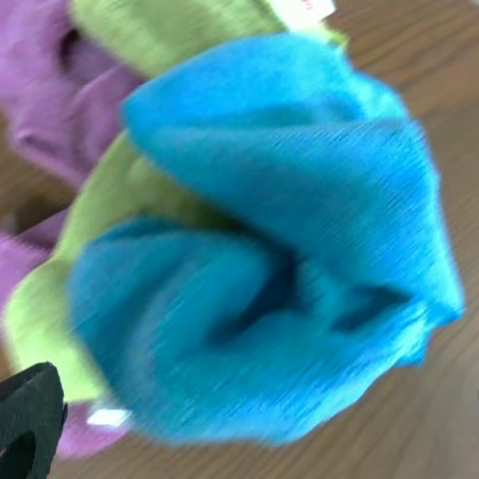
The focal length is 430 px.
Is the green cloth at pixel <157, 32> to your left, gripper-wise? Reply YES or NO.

YES

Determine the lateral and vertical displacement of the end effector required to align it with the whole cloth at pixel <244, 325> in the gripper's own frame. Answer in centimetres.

left: 0.8, down: 2.6

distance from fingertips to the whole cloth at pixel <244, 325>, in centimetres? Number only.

6.8

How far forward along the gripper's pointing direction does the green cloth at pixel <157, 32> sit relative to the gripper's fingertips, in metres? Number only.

0.152

